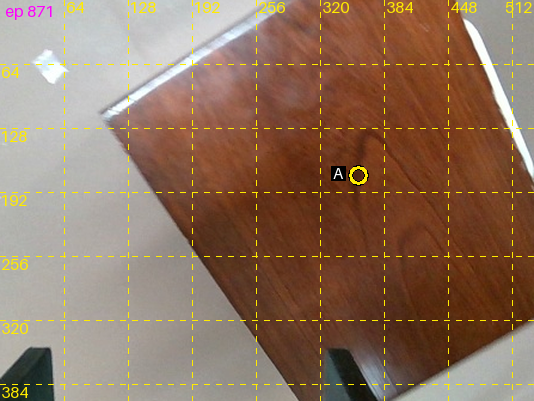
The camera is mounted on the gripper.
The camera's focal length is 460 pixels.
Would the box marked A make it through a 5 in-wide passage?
No
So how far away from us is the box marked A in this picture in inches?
Roughly 13.8 in
